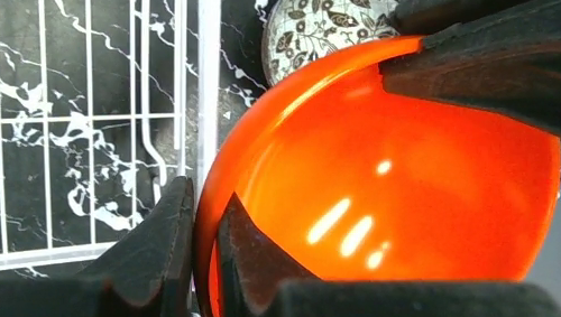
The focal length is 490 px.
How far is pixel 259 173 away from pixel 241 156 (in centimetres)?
3.0

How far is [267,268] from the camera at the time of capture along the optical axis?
3.24 inches

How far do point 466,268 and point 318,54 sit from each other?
241mm

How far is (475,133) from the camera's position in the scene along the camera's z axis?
0.514 ft

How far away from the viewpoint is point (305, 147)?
0.487 ft

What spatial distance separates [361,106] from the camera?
14.8 cm

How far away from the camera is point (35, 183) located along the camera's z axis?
0.315 meters

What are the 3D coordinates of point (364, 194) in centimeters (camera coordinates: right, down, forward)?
(2.6, 1.1, 16.3)

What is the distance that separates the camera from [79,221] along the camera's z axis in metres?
0.333

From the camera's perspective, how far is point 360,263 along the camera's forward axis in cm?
16.7

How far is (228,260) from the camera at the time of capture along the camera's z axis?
0.085 meters

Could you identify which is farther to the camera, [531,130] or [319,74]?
[531,130]

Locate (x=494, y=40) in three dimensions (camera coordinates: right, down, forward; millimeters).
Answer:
(42, -24, 102)

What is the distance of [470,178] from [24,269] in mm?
296

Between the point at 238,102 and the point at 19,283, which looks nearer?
the point at 19,283

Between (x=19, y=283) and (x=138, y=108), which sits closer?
(x=19, y=283)

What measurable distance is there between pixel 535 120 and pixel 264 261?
7.8 cm

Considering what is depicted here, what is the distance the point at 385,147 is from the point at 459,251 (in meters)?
0.043

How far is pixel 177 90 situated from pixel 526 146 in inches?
9.63

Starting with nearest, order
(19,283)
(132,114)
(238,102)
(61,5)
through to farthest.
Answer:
(19,283) < (61,5) < (132,114) < (238,102)

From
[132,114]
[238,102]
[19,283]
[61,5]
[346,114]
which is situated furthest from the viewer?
[238,102]

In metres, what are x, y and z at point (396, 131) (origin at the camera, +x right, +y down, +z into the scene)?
(0.035, -0.009, 0.156)

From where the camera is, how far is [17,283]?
32 millimetres
